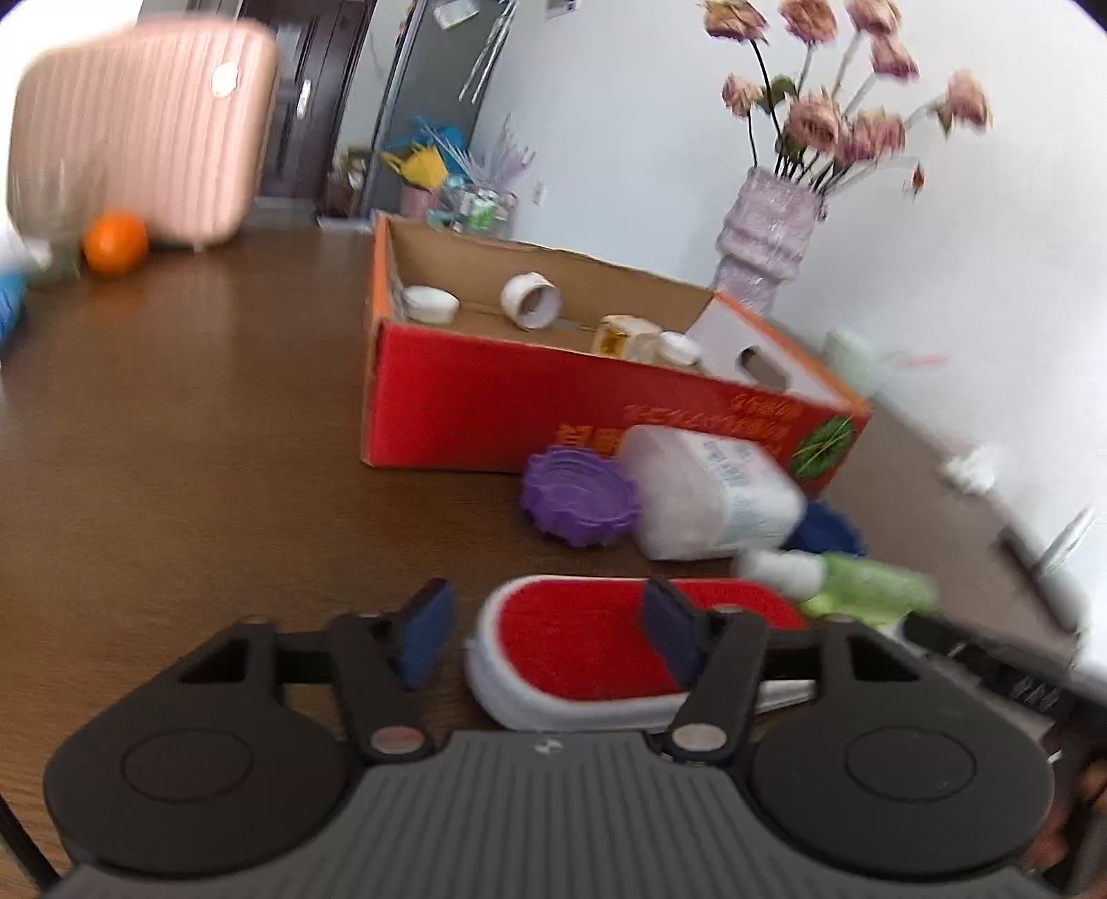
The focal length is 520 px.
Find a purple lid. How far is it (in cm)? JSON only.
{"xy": [577, 497], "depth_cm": 21.9}
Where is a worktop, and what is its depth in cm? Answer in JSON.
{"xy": [173, 449], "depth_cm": 19.0}
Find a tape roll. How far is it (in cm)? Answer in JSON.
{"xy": [531, 299], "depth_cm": 41.5}
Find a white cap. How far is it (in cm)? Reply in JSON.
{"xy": [430, 303], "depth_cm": 36.8}
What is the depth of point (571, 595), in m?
0.150
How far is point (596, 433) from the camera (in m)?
0.248
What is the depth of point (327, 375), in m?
0.276
